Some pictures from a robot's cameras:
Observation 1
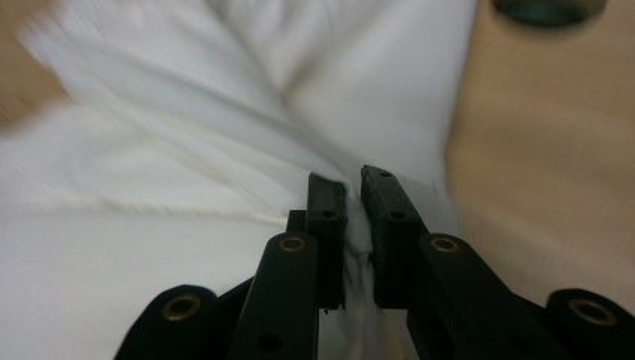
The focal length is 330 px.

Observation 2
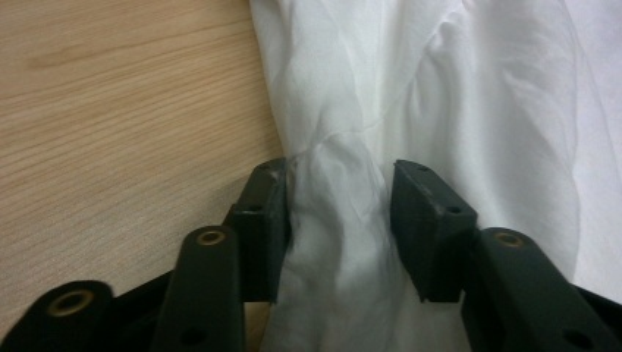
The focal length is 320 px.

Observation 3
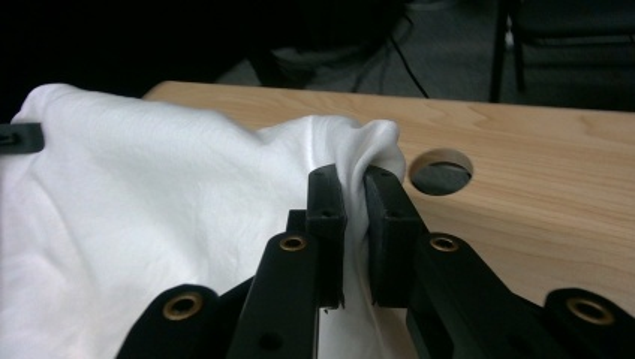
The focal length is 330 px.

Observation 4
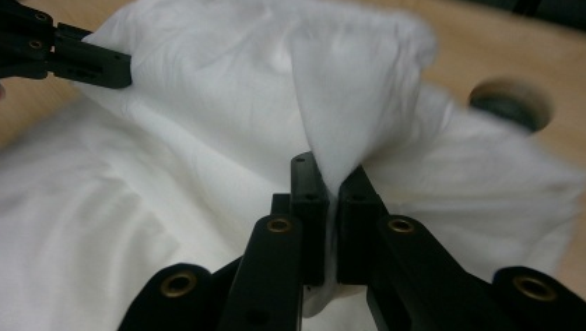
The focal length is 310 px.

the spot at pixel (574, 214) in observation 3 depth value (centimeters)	20.6
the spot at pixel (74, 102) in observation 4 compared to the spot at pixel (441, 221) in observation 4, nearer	spot at pixel (441, 221) in observation 4
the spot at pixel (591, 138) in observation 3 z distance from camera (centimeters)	23.6
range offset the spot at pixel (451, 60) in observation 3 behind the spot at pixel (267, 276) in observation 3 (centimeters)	130.5
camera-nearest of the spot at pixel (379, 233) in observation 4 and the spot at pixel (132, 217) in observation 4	spot at pixel (379, 233) in observation 4
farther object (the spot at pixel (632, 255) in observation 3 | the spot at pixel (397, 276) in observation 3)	spot at pixel (632, 255) in observation 3
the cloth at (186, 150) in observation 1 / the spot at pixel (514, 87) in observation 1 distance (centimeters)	14.9
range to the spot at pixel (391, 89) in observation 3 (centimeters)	137.2
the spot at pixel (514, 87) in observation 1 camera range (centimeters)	14.3
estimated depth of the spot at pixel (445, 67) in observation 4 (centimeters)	23.2
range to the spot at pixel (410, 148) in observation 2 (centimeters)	12.8
